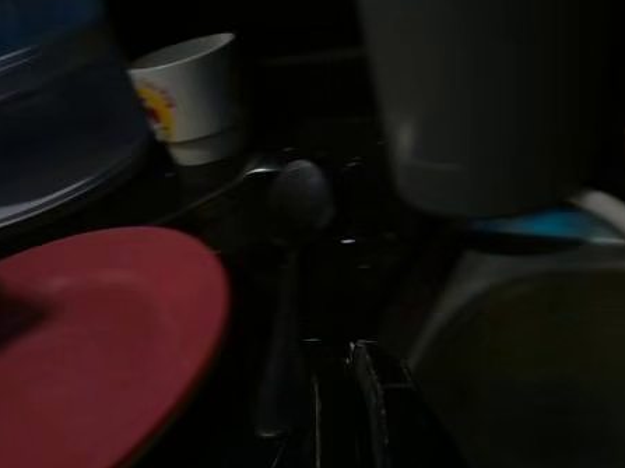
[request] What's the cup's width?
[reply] That'd be about 7.0 cm.
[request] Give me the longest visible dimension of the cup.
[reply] I'd guess 9.9 cm.
